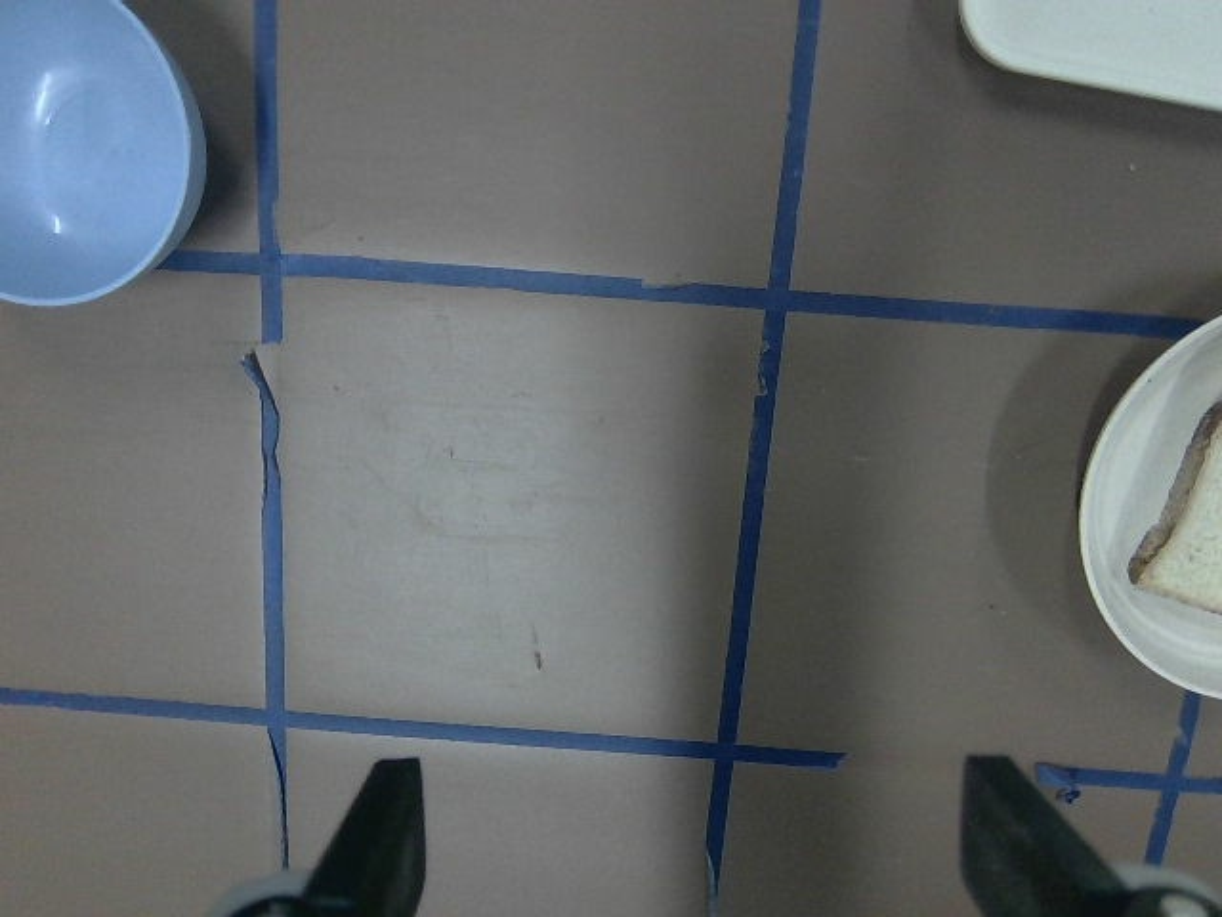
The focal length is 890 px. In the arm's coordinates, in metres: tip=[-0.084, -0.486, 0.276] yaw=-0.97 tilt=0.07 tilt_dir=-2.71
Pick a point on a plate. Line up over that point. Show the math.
Plate: pixel (1152, 48)
Spot straight below the gripper: (651, 475)
Error right in the image ≈ 0.224 m
Error up in the image ≈ 0.191 m
Image right, in the arm's axes = (cos(yaw), sin(yaw)) = (cos(-0.97), sin(-0.97)) = (0.565, -0.825)
Image up, in the arm's axes = (-sin(yaw), cos(yaw)) = (0.825, 0.565)
Move = error right × image right + error up × image up = 0.224 × (0.565, -0.825) + 0.191 × (0.825, 0.565) = (0.284, -0.077) m
Target = tip + move = (-0.084, -0.486) + (0.284, -0.077) = (0.200, -0.563) m
Distance to move = √(0.284² + (-0.077)²) = 0.294 m
Lined up before moving (within 0.02 m)? 0.294 ≥ 0.02, so no
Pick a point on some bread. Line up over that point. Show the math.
Bread: pixel (1177, 558)
Spot straight below the gripper: (651, 475)
Error right in the image ≈ 0.249 m
Error up in the image ≈ -0.041 m
Image right, in the arm's axes = (cos(yaw), sin(yaw)) = (cos(-0.97), sin(-0.97)) = (0.565, -0.825)
Image up, in the arm's axes = (-sin(yaw), cos(yaw)) = (0.825, 0.565)
Move = error right × image right + error up × image up = 0.249 × (0.565, -0.825) + (-0.041) × (0.825, 0.565) = (0.107, -0.229) m
Target = tip + move = (-0.084, -0.486) + (0.107, -0.229) = (0.023, -0.715) m
Distance to move = √(0.107² + (-0.229)²) = 0.253 m
Lined up before moving (within 0.02 m)? 0.253 ≥ 0.02, so no
